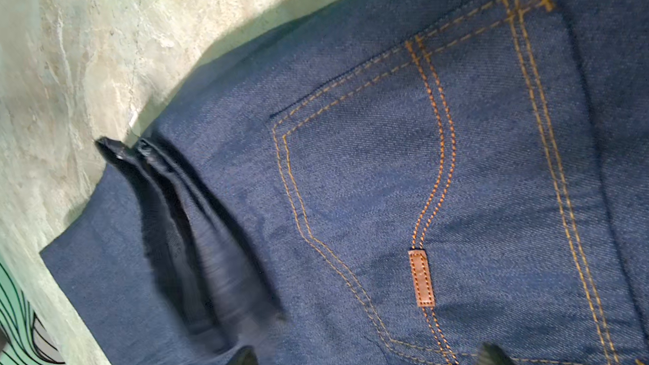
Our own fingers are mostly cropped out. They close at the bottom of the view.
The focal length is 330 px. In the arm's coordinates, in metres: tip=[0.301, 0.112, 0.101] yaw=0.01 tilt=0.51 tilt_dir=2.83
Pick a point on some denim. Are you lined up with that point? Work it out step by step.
Denim: at (550, 111)
Spot straight below the gripper: (435, 241)
Error right in the image ≈ 0.040 m
Error up in the image ≈ 0.062 m
Image right, in the arm's axes = (cos(yaw), sin(yaw)) = (cos(0.01), sin(0.01)) = (1.000, 0.010)
Image up, in the arm's axes = (-sin(yaw), cos(yaw)) = (-0.010, 1.000)
Move = error right * image right + error up * image up = 0.040 * (1.000, 0.010) + 0.062 * (-0.010, 1.000) = (0.039, 0.062) m
Goal = tip + move = (0.301, 0.112) + (0.039, 0.062) = (0.340, 0.174) m
Length of the move = sqrt(0.039^2 + 0.062^2) = 0.073 m
Lined up (within 0.02 m)? 0.073 >= 0.02, so no
